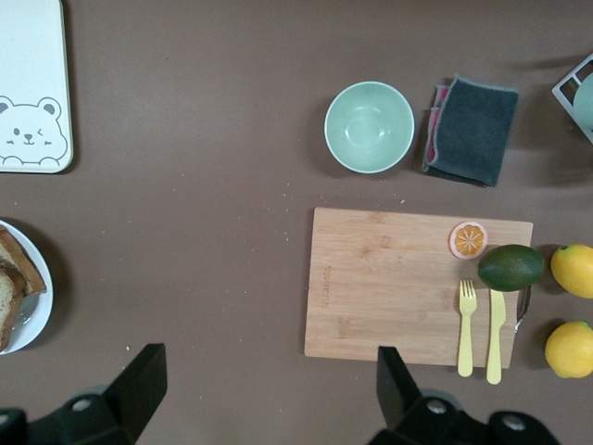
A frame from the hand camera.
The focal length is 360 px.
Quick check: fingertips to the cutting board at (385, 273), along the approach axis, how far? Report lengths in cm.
Looks like 37.7 cm.
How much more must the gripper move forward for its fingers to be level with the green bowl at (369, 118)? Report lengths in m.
The green bowl at (369, 118): 0.365 m.
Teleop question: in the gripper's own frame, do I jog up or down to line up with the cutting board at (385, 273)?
It's down.
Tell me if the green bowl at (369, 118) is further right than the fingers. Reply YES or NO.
YES
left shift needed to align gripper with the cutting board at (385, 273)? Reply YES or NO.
NO
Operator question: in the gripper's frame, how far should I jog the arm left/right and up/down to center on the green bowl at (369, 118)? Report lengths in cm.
Shift 11.4 cm right and 16.9 cm up.
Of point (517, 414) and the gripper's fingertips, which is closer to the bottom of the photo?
Point (517, 414) is closer to the bottom edge than the gripper's fingertips.
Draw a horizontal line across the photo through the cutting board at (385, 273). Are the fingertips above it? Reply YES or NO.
NO.
